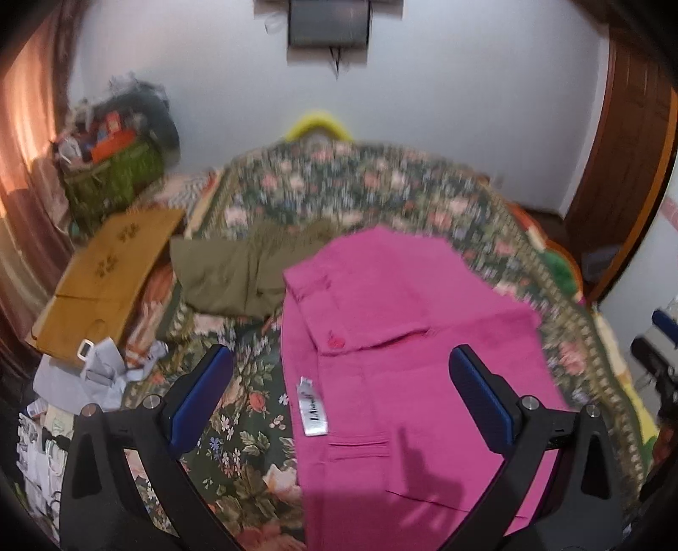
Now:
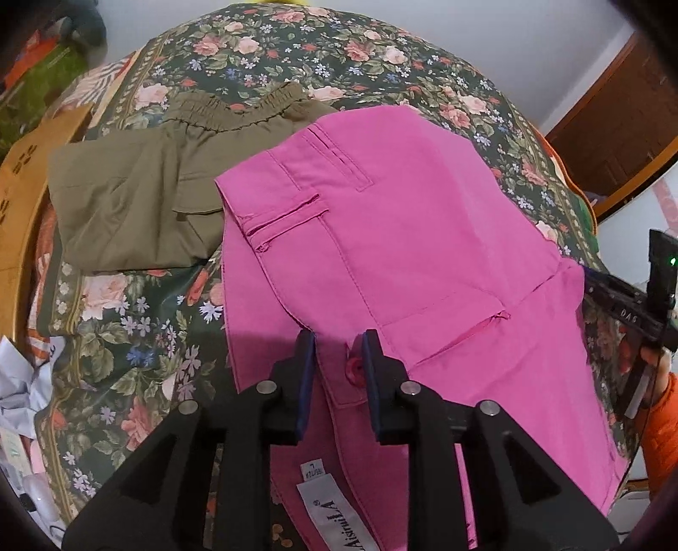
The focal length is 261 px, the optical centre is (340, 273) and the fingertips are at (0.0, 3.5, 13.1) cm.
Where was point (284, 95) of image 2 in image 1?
[319, 224]
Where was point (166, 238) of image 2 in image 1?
[250, 302]
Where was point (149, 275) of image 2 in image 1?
[239, 319]
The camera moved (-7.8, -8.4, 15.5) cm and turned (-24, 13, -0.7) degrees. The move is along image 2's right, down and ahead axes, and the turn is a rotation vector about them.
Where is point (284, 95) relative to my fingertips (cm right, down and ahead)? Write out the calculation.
Match in image 1: (319, 224)
Lens distortion: too large to triangulate
Depth ≈ 24.2 cm
Right of the camera ≈ -6.4 cm
Down from the camera ≈ -20.2 cm
From the fingertips = (right, down, depth) - fingertips = (-6.4, -20.2, 24.2) - (0.0, 3.5, 13.1) = (-6.4, -23.7, 11.1) cm
Between the fingers? no
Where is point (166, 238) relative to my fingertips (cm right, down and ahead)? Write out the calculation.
Match in image 1: (250, 302)
Lens distortion: too large to triangulate
Depth ≈ 19.6 cm
Right of the camera ≈ -15.8 cm
Down from the camera ≈ -3.1 cm
From the fingertips = (right, down, depth) - fingertips = (-15.8, -3.1, 19.6) - (0.0, 3.5, 13.1) = (-15.8, -6.6, 6.5) cm
Between the fingers? no
